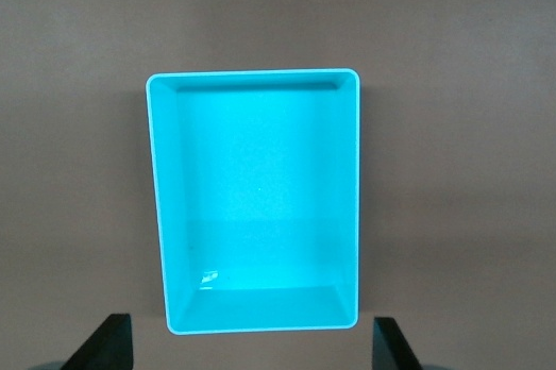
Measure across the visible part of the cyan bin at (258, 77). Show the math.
Real span ≈ 24.2 cm
Edge pixels: (157, 204), (360, 198)
Span in the image = √((360 - 157)² + (204 - 198)²) = 203 px
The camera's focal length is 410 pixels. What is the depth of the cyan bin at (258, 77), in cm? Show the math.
Distance from the camera = focal length · real span / span in the image = 410 · 24.2 / 203 = 48.9 cm
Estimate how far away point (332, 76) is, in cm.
49.1
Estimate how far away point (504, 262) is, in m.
0.613
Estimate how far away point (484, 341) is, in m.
0.635
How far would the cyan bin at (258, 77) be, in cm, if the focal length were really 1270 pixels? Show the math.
Distance from the camera = focal length · real span / span in the image = 1270 · 24.2 / 203 = 151.4 cm
